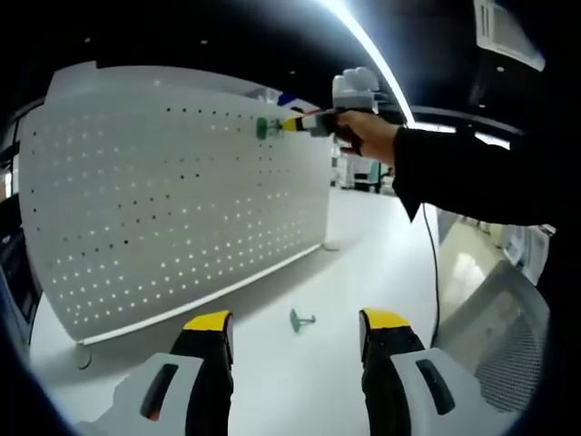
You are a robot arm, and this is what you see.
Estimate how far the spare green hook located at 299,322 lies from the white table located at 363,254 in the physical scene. From the white table located at 363,254 to the spare green hook located at 299,322 it is 343 millimetres.
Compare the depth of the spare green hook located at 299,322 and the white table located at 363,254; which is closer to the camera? Comparing how far the spare green hook located at 299,322 and the white table located at 363,254 are from the camera, the nearer is the spare green hook.
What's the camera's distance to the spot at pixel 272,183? Measured from the camera, the spot at pixel 272,183 is 391 millimetres away.
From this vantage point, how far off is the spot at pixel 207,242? Judging by eye, the spot at pixel 207,242 is 305 millimetres from the camera.
